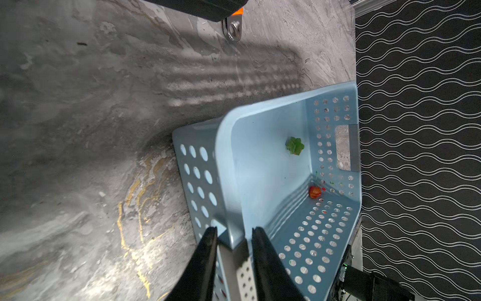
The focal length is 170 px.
| the light blue perforated basket at 246,183 offset from gripper (L/R) | Right 0.01 meters. |
| the light blue perforated basket at 246,183 forward separation from the fingertips along the gripper's pointing direction | 0.10 meters. |
